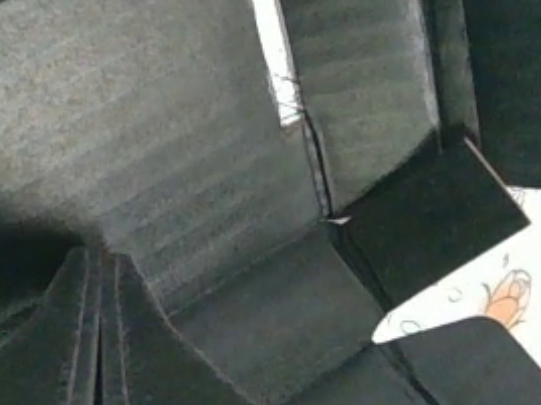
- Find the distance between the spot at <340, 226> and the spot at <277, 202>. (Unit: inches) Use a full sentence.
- Measured in 3D, the distance from the spot at <340, 226> to the spot at <277, 202> is 0.7 in.
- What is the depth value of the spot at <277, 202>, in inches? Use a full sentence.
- The image puts the spot at <277, 202> at a depth of 7.0 in.
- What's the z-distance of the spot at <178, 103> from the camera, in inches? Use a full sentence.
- The distance between the lens and the spot at <178, 103> is 6.1 in.
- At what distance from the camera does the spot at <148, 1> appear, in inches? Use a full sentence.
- The scene depth at the spot at <148, 1> is 5.7 in.
